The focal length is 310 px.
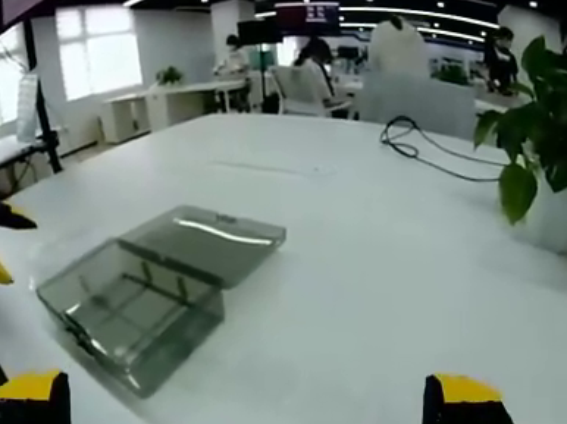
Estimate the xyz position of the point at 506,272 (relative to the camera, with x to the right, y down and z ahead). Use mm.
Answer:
(283, 67, 313)

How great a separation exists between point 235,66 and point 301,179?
13.075 ft

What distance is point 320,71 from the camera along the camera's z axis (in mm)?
1993

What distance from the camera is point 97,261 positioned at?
0.293 m

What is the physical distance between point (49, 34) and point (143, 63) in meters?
1.914

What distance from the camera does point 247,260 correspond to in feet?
1.013

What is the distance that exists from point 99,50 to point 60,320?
5611 mm

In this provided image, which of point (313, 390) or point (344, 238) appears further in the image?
point (344, 238)

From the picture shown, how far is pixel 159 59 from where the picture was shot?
5096mm

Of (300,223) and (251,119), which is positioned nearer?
(300,223)

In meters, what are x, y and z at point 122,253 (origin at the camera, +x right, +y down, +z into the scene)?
(-0.179, 0.044, 0.312)

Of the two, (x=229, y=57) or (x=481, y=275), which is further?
(x=229, y=57)

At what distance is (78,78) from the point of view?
12.796 ft

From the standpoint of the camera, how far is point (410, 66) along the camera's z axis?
195.7 cm

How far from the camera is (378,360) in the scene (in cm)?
22.3

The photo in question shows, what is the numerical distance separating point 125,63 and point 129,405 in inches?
230.91

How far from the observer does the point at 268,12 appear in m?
5.370

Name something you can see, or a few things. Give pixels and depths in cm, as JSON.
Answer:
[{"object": "box", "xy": [137, 300], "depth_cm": 28.7}]
